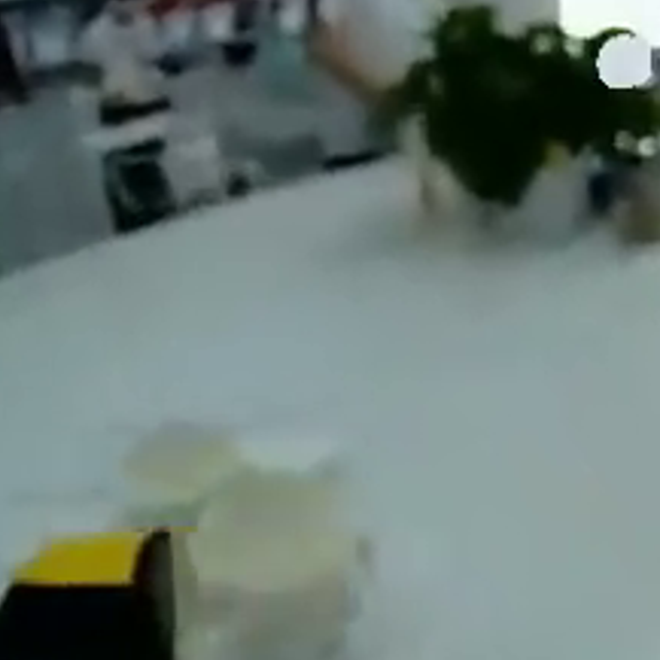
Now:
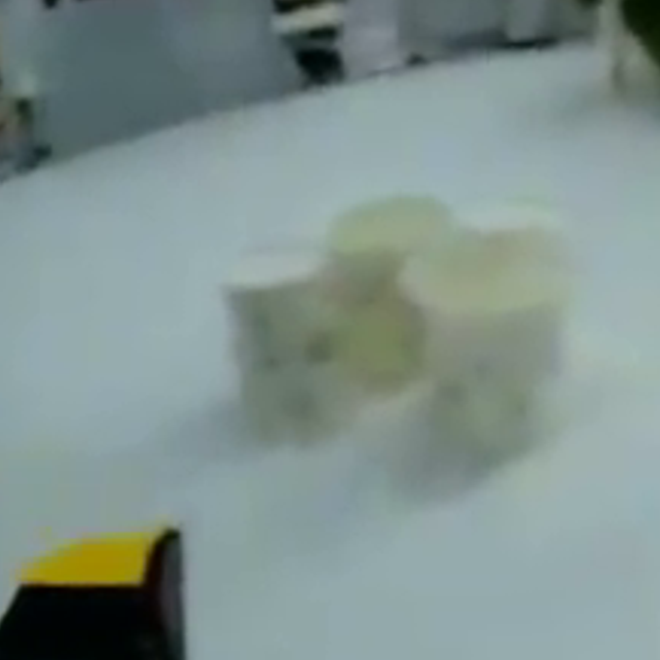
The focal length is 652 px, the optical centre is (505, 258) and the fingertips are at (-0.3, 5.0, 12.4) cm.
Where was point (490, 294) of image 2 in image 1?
[278, 559]
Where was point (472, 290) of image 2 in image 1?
[266, 555]
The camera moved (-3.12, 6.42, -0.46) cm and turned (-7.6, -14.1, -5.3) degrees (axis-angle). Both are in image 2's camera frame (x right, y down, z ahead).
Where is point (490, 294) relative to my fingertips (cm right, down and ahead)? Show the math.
Same point in image 1: (278, 559)
Lens distortion: too large to triangulate
Depth by eye: about 25.9 cm
Right of the camera = (x - centre x) * depth / focal length = (490 - 505) * 25.9 / 652 = -0.6 cm
Down from the camera = (y - centre y) * depth / focal length = (294 - 258) * 25.9 / 652 = 1.4 cm
Offset = (right, down, depth) - fingertips = (-0.6, 1.4, 25.9) - (-0.3, 5.0, 12.4) = (-0.3, -3.6, 13.5) cm
Between the fingers? no
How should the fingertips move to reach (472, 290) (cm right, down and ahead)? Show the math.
Same point in image 1: (266, 555)
Lens distortion: too large to triangulate
Depth by eye: about 26.3 cm
Right of the camera = (x - centre x) * depth / focal length = (472 - 505) * 26.3 / 652 = -1.3 cm
Down from the camera = (y - centre y) * depth / focal length = (290 - 258) * 26.3 / 652 = 1.3 cm
Offset = (right, down, depth) - fingertips = (-1.3, 1.3, 26.3) - (-0.3, 5.0, 12.4) = (-1.0, -3.7, 13.9) cm
Between the fingers? no
